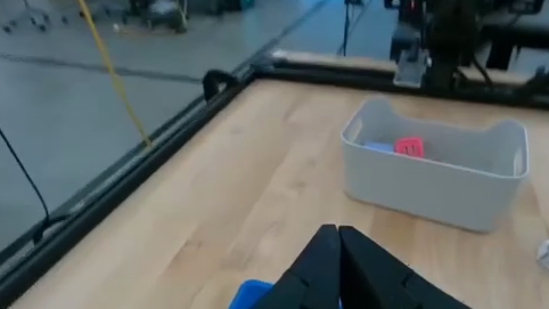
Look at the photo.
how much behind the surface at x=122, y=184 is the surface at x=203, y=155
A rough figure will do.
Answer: It's 3 in farther away.
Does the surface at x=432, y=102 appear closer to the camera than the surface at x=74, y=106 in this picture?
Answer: yes
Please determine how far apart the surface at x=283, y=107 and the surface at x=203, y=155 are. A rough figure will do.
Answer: About 8 in.
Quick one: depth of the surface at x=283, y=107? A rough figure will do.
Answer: It's 27 in away.
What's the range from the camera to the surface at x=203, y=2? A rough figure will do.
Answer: Depth: 160 in.
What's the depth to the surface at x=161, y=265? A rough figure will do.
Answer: Approximately 16 in.
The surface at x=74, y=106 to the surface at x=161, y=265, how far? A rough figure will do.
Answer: I'd say 102 in.
